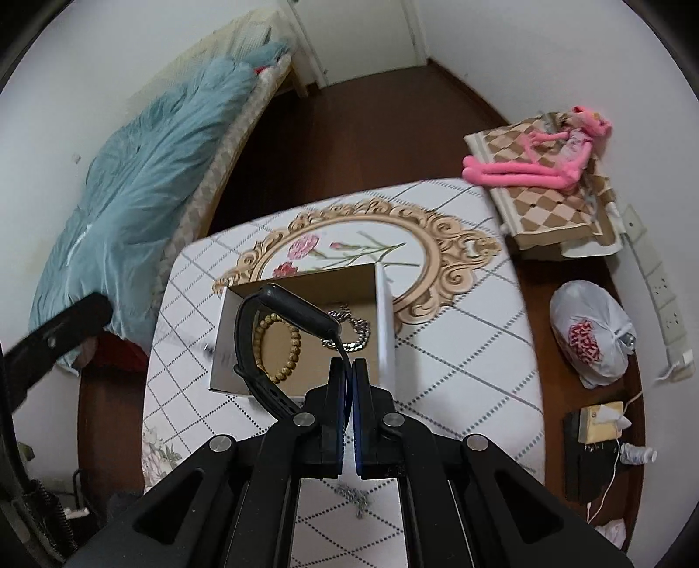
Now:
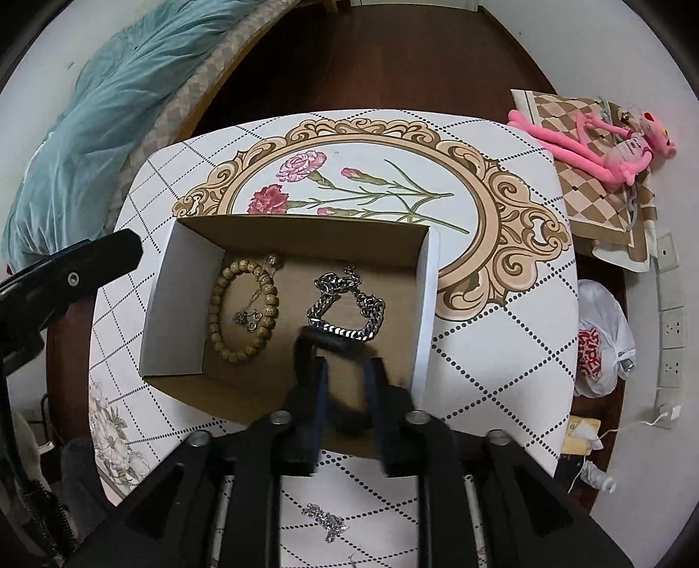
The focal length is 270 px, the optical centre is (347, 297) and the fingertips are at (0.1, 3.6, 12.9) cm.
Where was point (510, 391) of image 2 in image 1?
[473, 363]
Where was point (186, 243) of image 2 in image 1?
[234, 305]
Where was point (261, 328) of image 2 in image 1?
[291, 354]
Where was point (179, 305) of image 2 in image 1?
[233, 345]
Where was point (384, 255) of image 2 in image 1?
[362, 290]
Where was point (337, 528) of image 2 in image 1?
[364, 502]
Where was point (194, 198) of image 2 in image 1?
[229, 279]
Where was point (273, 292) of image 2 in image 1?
[296, 330]
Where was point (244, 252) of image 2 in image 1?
[272, 307]
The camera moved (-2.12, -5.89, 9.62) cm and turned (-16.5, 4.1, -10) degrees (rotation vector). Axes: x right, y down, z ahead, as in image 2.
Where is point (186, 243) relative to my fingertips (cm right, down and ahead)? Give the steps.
In image 1: (234, 305)
Lens distortion: too large to triangulate
Depth ≈ 17.7 cm
Right of the camera ≈ -12.3 cm
Down from the camera ≈ -4.1 cm
From the fingertips = (right, down, depth) - fingertips = (-12.3, -4.1, 17.7) - (0.1, 3.6, 12.9) = (-12.4, -7.7, 4.8) cm
Between the fingers? no
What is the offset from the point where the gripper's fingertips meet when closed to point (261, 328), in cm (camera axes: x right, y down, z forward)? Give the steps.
In image 1: (291, 354)
Lens distortion: small
With the camera's turn undone = (291, 354) rotated by (16.5, -4.1, 10) degrees = (269, 264)
Disparity in y = 264 - 328 = -64 px
Pixels from centre = 264 - 297 = -33 px
Depth = (focal length * move down - pixels from centre * move ahead) / disparity = (270 * (-5.89) - (-33) * 9.62) / (-64) = (-1590.3 - (-317.46)) / (-64) = -1272.84 / (-64) = 19.9 cm
Right of the camera ≈ -6.6 cm
Down from the camera ≈ 2.4 cm
From the fingertips = (right, down, depth) - fingertips = (-6.6, 2.4, 19.9) - (0.1, 3.6, 12.9) = (-6.7, -1.2, 7.0) cm
Between the fingers? no
